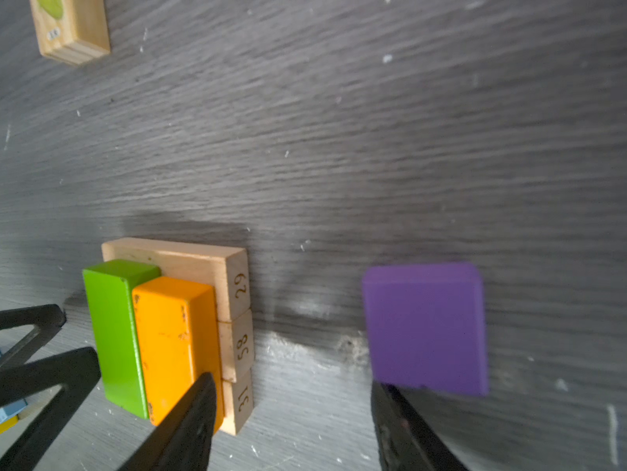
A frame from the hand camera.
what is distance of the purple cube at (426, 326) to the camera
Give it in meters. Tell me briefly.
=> The estimated depth of the purple cube at (426, 326) from the camera is 0.07m.
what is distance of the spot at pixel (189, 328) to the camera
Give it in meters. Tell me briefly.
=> The estimated depth of the spot at pixel (189, 328) from the camera is 0.09m.
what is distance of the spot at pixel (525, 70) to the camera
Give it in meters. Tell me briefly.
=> The estimated depth of the spot at pixel (525, 70) from the camera is 0.07m.
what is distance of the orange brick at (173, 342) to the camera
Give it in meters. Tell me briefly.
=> The estimated depth of the orange brick at (173, 342) from the camera is 0.09m.
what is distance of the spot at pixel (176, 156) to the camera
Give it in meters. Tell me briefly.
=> The estimated depth of the spot at pixel (176, 156) from the camera is 0.11m.
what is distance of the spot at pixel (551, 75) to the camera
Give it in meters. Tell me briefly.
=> The estimated depth of the spot at pixel (551, 75) from the camera is 0.07m.
